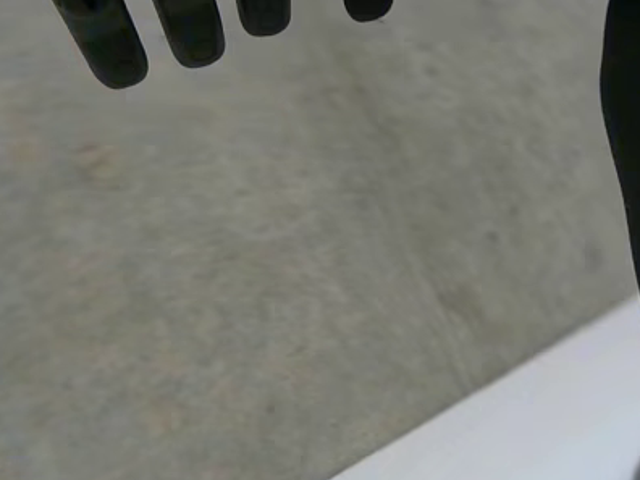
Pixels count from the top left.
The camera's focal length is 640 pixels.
The camera sees the point at (432, 225) at a depth of 70.3 centimeters.
From the viewpoint of this photo, the point at (503, 173) is 71.6 centimeters away.
The camera sees the point at (320, 212) at a depth of 67.8 centimeters.
The distance separating the point at (611, 317) and the point at (370, 472) is roughly 34.0 centimeters.
The point at (611, 317) lies at roughly 73.4 centimeters from the camera.
The point at (130, 419) has a depth from the camera of 65.1 centimeters.
The estimated distance from the point at (320, 212) to the point at (432, 225) is 12.7 centimeters.
The depth of the point at (370, 472) is 66.3 centimeters.
